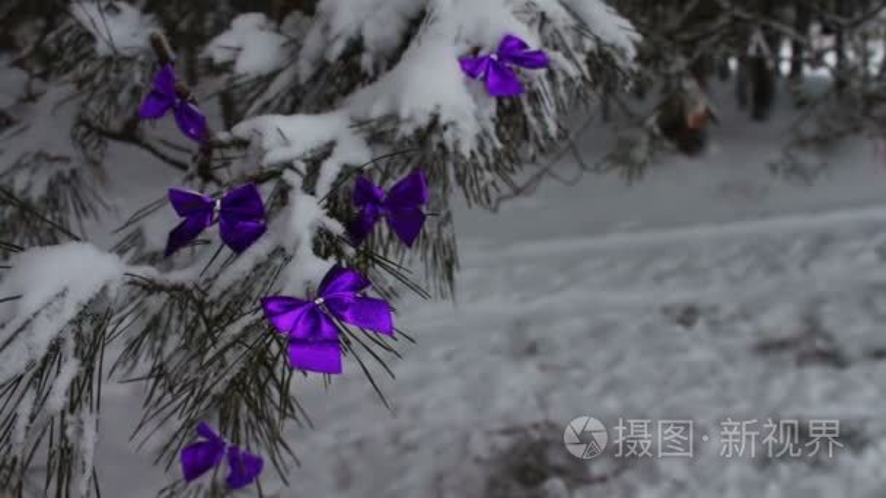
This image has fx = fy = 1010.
Q: Please work out how wide the purple ribbon bow at (321, 318) is. Reply in plain English.
A: 2.1 inches
Q: Between the ribbon tail at (315, 356) and the purple ribbon bow at (321, 318), what's the distance? Reply in plain English.
A: Close to 0.9 inches.
